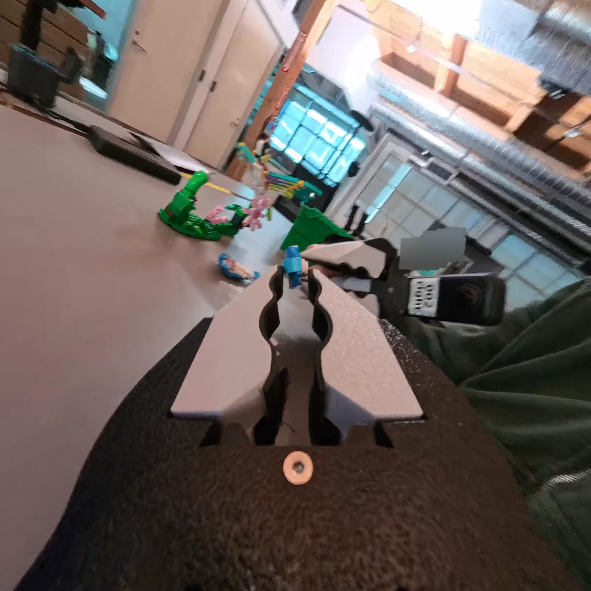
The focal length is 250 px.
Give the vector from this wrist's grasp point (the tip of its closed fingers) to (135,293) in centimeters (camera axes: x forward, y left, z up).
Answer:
(4.3, 12.6, -1.3)

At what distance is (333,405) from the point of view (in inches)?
2.78

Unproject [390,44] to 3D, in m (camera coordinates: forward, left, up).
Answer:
(4.145, -1.588, 4.197)

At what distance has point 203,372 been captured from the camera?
73 mm

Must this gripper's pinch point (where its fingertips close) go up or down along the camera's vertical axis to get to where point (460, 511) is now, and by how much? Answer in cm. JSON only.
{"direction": "down", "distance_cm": 5.3}

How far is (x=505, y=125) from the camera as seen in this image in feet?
13.648

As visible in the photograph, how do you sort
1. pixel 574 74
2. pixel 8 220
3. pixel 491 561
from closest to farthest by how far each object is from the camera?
pixel 491 561 → pixel 8 220 → pixel 574 74

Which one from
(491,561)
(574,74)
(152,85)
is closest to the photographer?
(491,561)

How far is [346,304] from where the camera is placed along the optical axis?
103 millimetres

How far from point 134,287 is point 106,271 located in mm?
22

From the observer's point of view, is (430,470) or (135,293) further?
(135,293)

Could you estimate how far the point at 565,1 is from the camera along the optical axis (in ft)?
5.580

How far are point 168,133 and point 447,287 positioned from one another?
196.08 inches

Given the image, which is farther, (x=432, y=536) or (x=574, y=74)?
(x=574, y=74)

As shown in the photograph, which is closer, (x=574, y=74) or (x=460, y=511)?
(x=460, y=511)

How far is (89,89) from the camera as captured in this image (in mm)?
2973

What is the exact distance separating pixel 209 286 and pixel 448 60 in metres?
4.739

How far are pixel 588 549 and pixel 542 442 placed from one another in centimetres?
7.5

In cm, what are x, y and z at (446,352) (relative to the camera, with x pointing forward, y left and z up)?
(36.0, -21.9, -8.3)

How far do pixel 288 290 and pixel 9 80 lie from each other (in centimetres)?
46.3

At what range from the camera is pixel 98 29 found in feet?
9.102

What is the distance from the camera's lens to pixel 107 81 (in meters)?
3.105

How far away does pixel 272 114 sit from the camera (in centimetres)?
333.5

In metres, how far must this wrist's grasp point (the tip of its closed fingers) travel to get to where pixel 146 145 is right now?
0.542

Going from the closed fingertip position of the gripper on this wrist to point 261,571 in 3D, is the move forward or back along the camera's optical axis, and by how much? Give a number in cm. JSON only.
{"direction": "back", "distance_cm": 11.4}

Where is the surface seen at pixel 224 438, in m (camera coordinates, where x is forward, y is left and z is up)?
(0.058, 0.017, -0.033)

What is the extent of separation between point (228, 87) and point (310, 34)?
1710 millimetres
